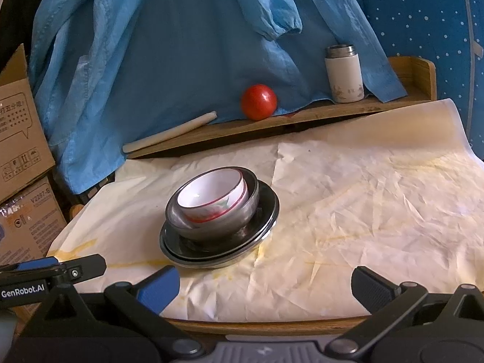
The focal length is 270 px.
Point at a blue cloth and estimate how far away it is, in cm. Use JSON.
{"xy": [144, 42], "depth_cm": 47.0}
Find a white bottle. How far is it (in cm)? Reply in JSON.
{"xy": [343, 68], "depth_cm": 42.7}
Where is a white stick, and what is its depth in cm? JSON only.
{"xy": [194, 124], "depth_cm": 55.2}
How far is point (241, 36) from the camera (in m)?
0.431
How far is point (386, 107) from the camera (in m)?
0.429
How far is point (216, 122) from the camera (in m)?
0.560
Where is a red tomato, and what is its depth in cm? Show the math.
Pixel: (259, 102)
Edge pixels: (242, 110), (275, 93)
Apparent span = sqrt((275 - 242)^2 + (110 - 93)^2) = 37 px
Physical span: about 7.0 cm
Depth = focal length * physical span / apparent span = 270 * 7.0 / 37 = 51.1 cm
